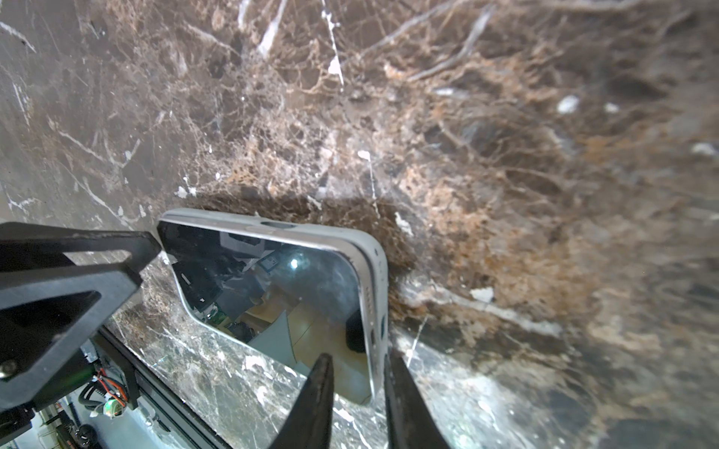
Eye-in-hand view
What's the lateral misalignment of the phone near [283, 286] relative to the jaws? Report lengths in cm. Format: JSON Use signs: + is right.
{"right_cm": -3.3}

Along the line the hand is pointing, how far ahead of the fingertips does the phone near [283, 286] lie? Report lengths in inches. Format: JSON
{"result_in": 1.1}

